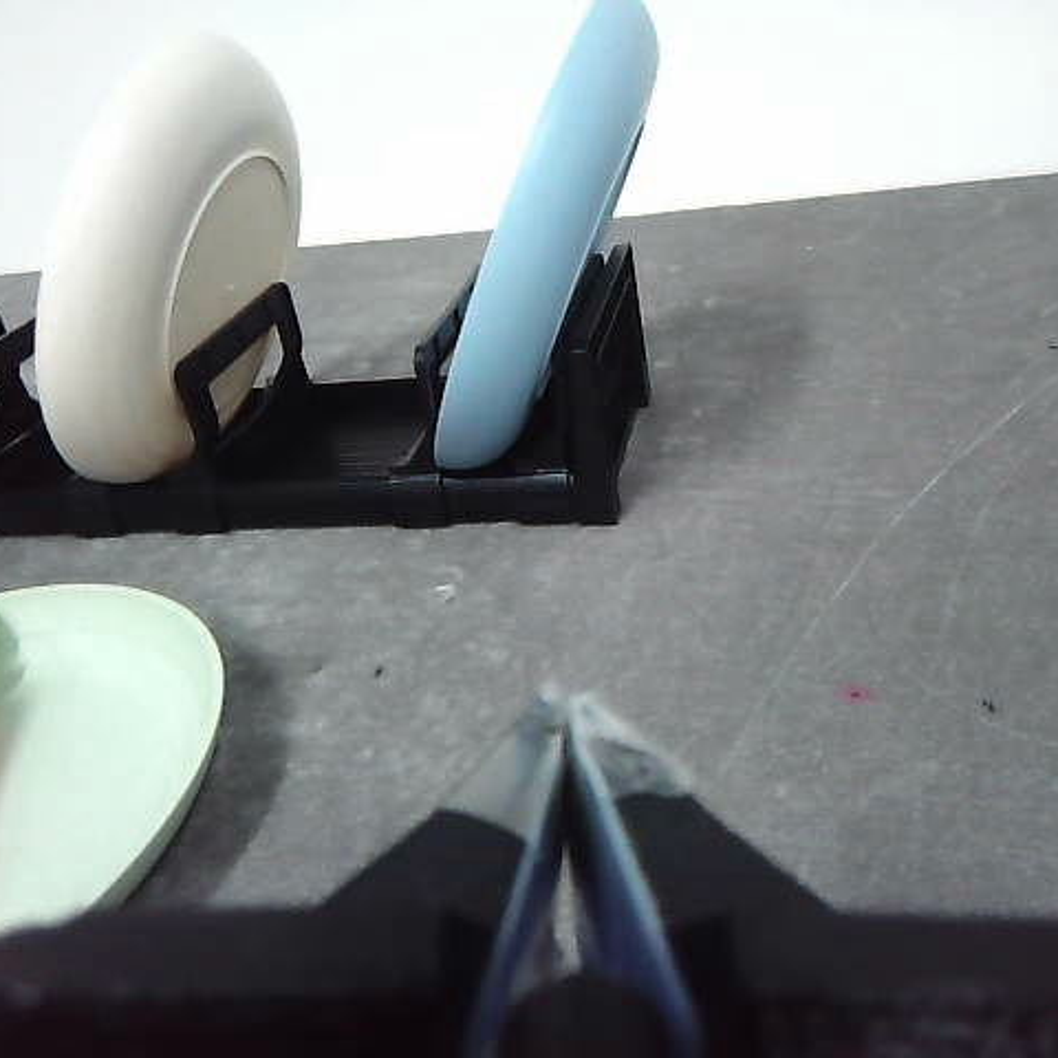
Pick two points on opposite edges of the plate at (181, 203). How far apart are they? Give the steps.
Physical size: about 17.9 cm
Edge pixels: (82, 472), (243, 52)
Apparent size = sqrt((243 - 82)^2 + (472 - 52)^2) = 450 px
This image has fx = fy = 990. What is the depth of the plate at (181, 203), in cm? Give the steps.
Depth = focal length * physical size / apparent size = 990 * 17.9 / 450 = 39.4 cm
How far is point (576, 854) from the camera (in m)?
0.11
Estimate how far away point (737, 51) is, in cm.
67.5
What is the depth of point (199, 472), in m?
0.43
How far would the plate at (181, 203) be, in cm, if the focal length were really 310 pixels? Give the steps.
Depth = focal length * physical size / apparent size = 310 * 17.9 / 450 = 12.3 cm
